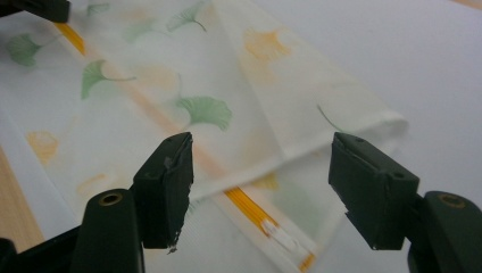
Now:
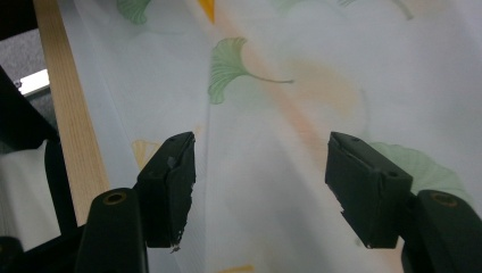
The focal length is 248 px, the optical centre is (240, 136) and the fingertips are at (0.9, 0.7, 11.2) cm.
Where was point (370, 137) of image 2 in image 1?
[181, 96]
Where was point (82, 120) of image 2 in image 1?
out of view
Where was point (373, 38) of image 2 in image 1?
[187, 45]
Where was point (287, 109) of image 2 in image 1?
[131, 94]
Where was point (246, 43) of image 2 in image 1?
[105, 62]
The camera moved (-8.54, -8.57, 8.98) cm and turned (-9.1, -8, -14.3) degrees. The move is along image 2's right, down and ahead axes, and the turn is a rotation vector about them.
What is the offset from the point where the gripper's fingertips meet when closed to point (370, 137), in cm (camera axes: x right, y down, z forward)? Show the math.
Same point in image 1: (181, 96)
Lens distortion: small
Corrected for the turn = (181, 96) rotated by (9.1, 8, 14.3) degrees = (231, 46)
Disparity in x = 231 - 370 = -139 px
Pixels from centre = 231 - 240 = -9 px
Depth = (focal length * move right - pixels from centre * move ahead) / disparity = (248 * (-8.54) - (-9) * 8.98) / (-139) = (-2117.92 - (-80.82)) / (-139) = -2037.1 / (-139) = 14.7 cm
Right of the camera = (x - centre x) * depth / focal length = (370 - 240) * 14.7 / 248 = 7.7 cm
Down from the camera = (y - centre y) * depth / focal length = (137 - 136) * 14.7 / 248 = 0.1 cm
Offset = (right, down, depth) - fingertips = (7.7, 0.1, 14.7) - (0.9, 0.7, 11.2) = (6.8, -0.6, 3.5) cm
Between the fingers? no
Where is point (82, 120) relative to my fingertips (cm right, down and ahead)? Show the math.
Same point in image 1: out of view, so can't triangulate
Estimated depth ≈ 18.1 cm
Right of the camera ≈ -11.7 cm
Down from the camera ≈ -1.2 cm
Offset = (right, down, depth) - fingertips = (-11.7, -1.2, 18.1) - (0.9, 0.7, 11.2) = (-12.6, -1.9, 6.9) cm
Between the fingers? no
